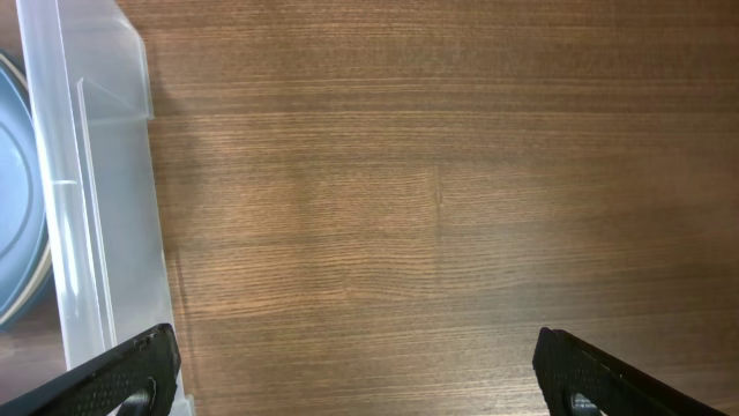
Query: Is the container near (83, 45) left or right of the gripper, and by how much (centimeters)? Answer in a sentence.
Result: The left/right displacement of the container near (83, 45) relative to the tool tip is 12.6 centimeters left.
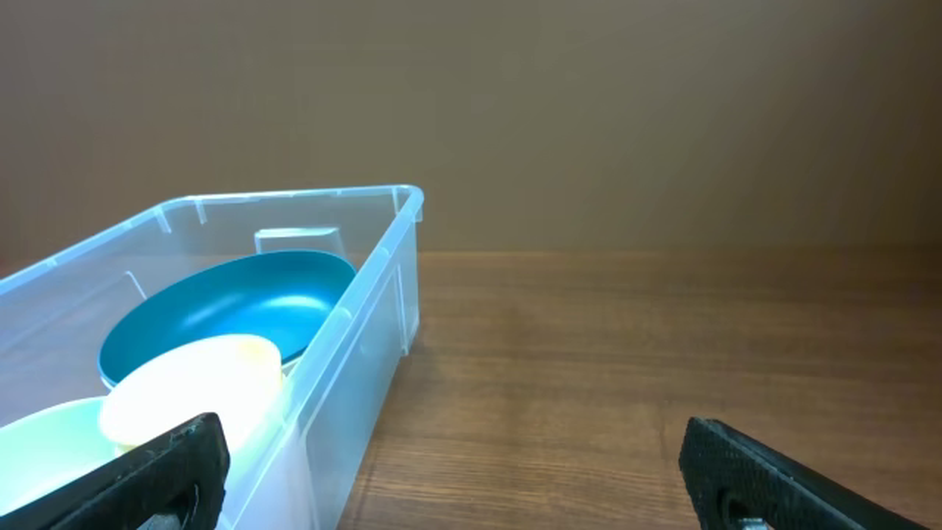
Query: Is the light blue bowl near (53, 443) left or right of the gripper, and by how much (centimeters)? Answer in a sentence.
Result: The left/right displacement of the light blue bowl near (53, 443) relative to the tool tip is 25.8 centimeters left.
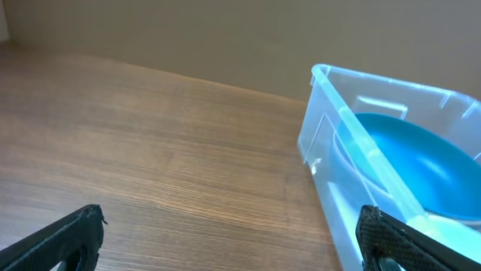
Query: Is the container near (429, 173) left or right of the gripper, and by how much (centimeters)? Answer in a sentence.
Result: The left/right displacement of the container relative to the tool tip is 29.7 centimeters right.
